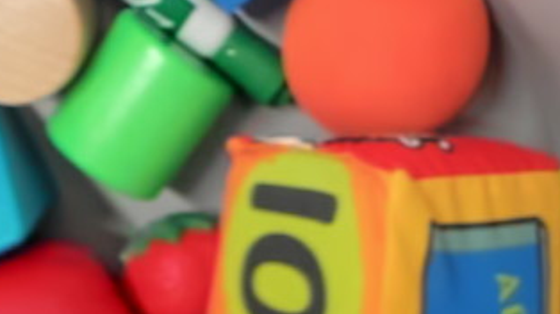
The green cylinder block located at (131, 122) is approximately 1.6 inches in width.
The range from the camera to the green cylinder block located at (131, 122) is 10.8 inches.
